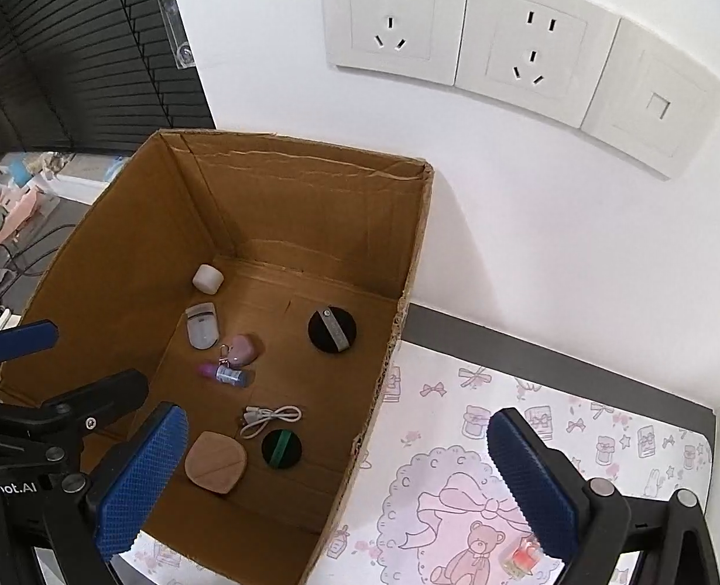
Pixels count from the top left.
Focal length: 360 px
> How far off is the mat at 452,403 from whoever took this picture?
Approx. 386mm
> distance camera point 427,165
Approx. 255mm
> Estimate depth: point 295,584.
Approx. 125mm
